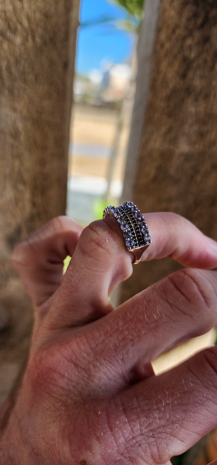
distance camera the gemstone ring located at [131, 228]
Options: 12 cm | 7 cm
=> 12 cm
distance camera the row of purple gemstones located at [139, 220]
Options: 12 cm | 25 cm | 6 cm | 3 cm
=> 12 cm
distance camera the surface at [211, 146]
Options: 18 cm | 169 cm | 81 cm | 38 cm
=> 18 cm
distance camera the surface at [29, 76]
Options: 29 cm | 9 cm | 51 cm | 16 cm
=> 16 cm
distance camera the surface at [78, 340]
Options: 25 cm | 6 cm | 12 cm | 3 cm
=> 12 cm
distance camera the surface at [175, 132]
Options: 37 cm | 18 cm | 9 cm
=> 18 cm
